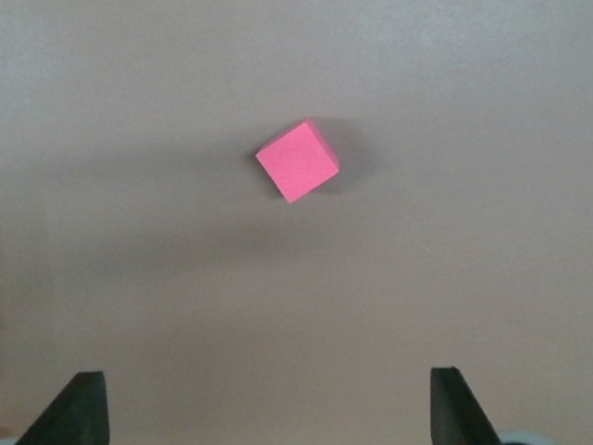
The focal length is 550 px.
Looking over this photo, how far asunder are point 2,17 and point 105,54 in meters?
0.121

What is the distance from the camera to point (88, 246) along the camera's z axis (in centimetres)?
64.9

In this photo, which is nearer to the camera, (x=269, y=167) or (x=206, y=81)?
(x=269, y=167)

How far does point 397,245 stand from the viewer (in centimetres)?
61.7

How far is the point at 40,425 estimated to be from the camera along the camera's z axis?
121 millimetres

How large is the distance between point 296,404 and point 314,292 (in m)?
0.147

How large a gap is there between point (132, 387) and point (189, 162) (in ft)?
0.961

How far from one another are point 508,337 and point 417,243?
0.154 m

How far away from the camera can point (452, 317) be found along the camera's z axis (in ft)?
2.080

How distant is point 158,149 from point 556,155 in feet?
1.416

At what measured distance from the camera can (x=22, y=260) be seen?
2.170 feet

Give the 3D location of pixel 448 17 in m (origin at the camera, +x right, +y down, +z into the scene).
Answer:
(0.156, -0.210, 0.546)

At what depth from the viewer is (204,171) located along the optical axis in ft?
2.008

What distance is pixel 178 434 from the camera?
70.7 centimetres

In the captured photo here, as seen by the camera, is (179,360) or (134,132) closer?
(134,132)

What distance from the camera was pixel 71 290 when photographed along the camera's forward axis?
0.666m

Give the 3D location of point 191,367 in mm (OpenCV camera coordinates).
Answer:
(-127, 174, 680)

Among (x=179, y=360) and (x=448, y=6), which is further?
(x=179, y=360)

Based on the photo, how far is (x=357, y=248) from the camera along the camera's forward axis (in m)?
0.622

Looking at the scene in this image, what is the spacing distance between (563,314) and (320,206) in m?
0.300

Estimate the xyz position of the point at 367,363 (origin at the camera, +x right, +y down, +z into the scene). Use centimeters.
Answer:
(8.4, 16.4, 65.9)

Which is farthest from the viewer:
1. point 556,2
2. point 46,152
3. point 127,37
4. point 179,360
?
point 179,360

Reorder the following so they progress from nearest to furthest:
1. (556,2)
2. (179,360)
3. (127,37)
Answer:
1. (556,2)
2. (127,37)
3. (179,360)
